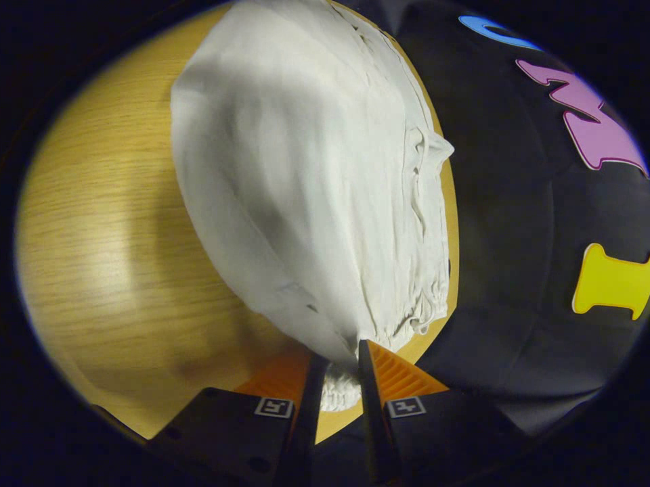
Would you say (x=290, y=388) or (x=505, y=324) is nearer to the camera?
(x=290, y=388)

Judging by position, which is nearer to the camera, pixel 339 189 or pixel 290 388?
pixel 290 388

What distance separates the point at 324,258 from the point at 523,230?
457 millimetres

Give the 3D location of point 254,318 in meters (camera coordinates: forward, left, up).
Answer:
(0.107, 0.039, -0.046)

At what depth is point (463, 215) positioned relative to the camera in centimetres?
44.1

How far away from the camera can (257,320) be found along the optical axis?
0.108 metres

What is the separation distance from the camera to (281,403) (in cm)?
5.7

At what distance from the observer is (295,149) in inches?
4.55

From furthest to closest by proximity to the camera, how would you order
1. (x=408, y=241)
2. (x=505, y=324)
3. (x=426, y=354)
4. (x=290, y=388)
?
(x=426, y=354) → (x=505, y=324) → (x=408, y=241) → (x=290, y=388)

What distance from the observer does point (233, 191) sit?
0.314 feet

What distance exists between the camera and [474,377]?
34.9cm

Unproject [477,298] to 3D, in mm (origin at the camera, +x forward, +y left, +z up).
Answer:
(431, -383, -157)

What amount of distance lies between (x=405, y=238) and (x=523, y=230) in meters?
0.356

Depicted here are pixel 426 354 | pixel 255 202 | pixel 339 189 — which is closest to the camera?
pixel 255 202

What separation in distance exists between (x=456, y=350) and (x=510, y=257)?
301 millimetres

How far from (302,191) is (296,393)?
117 millimetres

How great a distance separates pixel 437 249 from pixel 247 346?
0.274m

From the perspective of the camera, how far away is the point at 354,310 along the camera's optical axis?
148 mm

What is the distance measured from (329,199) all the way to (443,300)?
0.269 m

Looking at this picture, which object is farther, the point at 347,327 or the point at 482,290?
the point at 482,290

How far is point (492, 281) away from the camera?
39.4 cm

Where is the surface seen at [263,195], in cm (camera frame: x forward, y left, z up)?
(10.6, 3.2, 2.8)

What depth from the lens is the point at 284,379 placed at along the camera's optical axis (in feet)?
0.271
